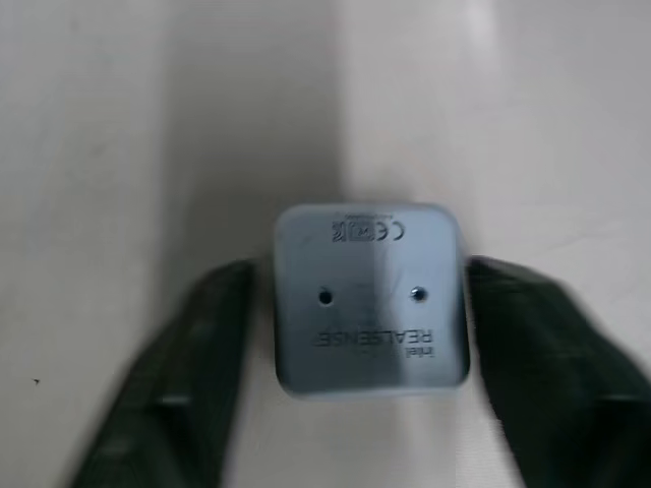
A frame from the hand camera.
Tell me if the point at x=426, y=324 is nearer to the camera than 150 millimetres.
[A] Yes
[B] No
A
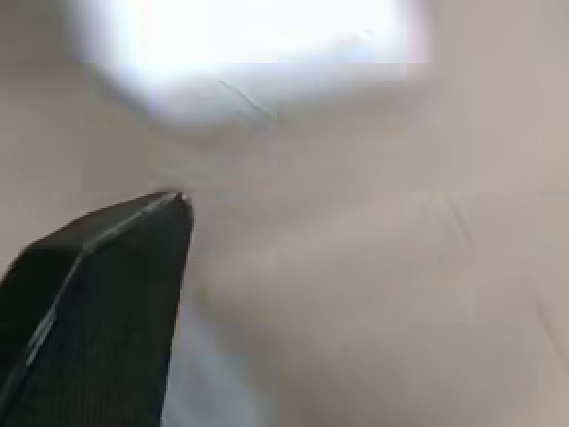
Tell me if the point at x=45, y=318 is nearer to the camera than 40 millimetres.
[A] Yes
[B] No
B
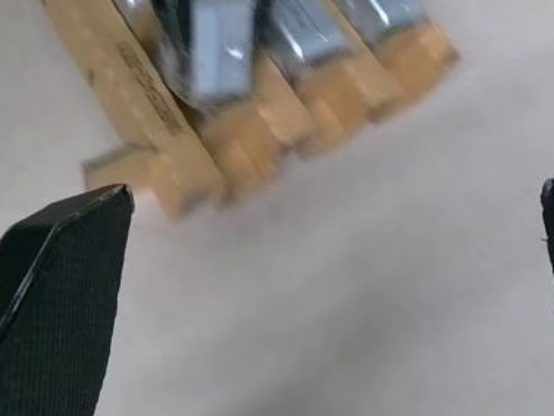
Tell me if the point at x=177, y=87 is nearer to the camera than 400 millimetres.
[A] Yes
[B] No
A
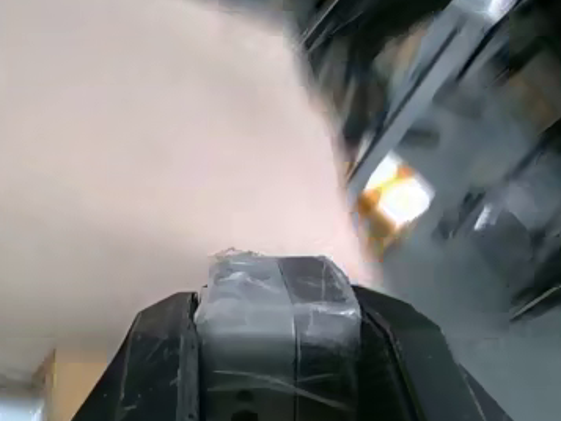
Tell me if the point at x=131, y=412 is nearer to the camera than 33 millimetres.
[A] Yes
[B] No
B
